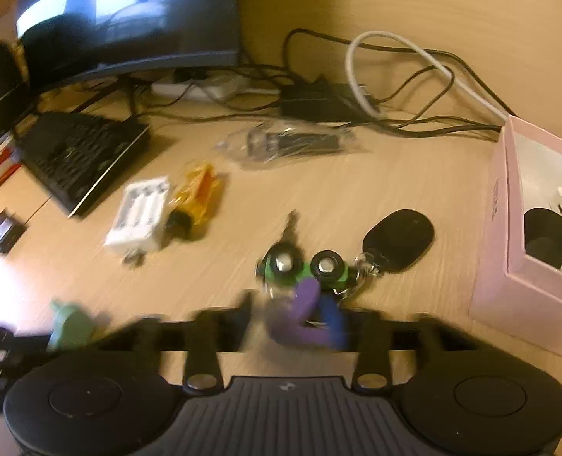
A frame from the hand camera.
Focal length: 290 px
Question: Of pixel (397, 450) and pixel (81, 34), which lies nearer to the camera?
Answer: pixel (397, 450)

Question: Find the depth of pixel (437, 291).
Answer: 6.7 in

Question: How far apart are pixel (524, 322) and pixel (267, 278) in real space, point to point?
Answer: 6.5 in

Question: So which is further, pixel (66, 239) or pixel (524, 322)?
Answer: pixel (66, 239)

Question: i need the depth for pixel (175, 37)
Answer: 10.1 in

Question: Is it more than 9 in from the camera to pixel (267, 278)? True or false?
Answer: false

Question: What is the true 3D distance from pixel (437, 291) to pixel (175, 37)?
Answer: 13.9 in

